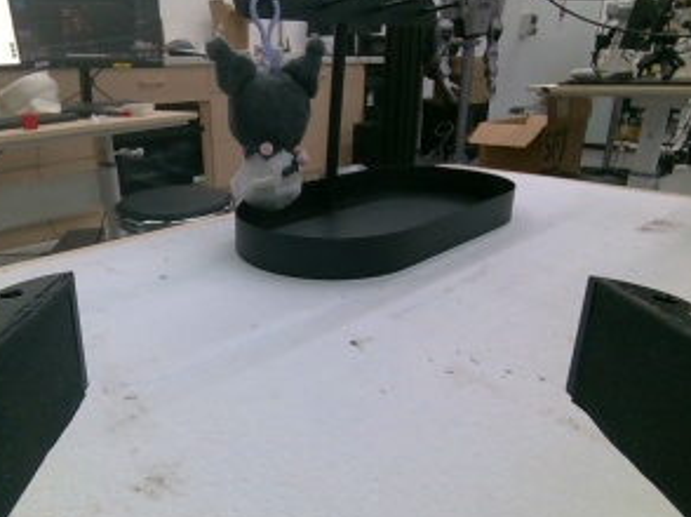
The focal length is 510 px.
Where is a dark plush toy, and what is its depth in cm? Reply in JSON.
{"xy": [273, 92], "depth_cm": 37.0}
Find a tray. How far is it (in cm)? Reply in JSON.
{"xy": [379, 217], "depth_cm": 47.5}
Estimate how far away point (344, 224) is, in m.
0.454
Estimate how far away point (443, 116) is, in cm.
351.8
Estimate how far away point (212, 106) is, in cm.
277.4
